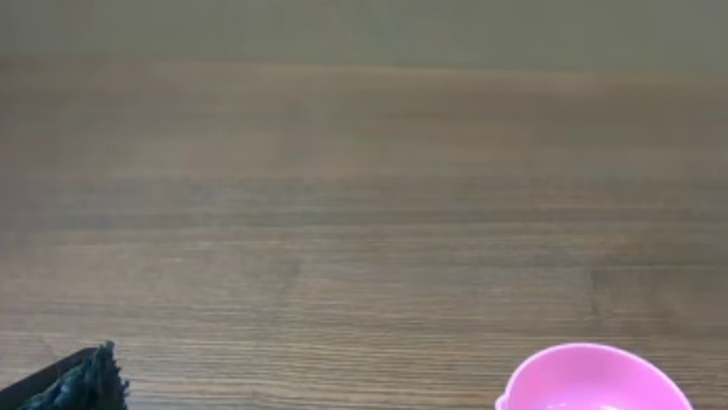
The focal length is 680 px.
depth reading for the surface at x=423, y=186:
45 centimeters.
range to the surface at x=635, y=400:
27 centimeters.
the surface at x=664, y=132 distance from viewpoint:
50 centimeters.
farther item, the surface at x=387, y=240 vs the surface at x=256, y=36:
The surface at x=256, y=36.
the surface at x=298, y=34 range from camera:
61 centimeters.
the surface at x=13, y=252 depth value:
41 centimeters.
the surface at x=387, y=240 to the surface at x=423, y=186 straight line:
6 centimeters.
